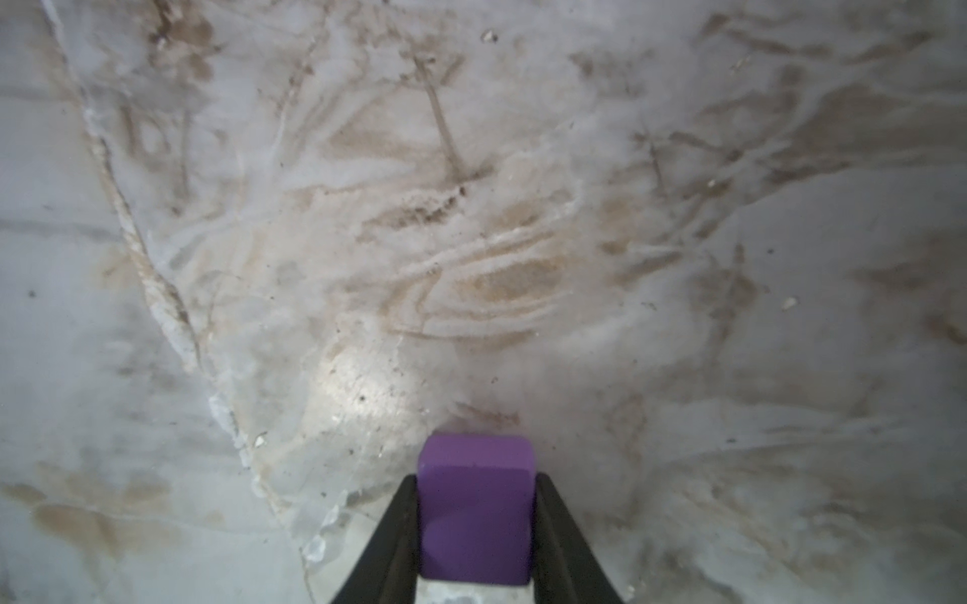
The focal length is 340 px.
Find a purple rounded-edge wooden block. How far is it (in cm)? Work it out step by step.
Pixel: (475, 472)
Edges: (419, 505), (532, 512)
Size in the image = sqrt((532 - 419)**2 + (512 - 505)**2) = 113 px
Real size ~ 2.8 cm
Distance from the camera = focal length * real size / size in the image = 340 * 2.8 / 113 = 8.4 cm
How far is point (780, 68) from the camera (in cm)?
8.6
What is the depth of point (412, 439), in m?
0.100
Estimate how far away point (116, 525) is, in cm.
11.0
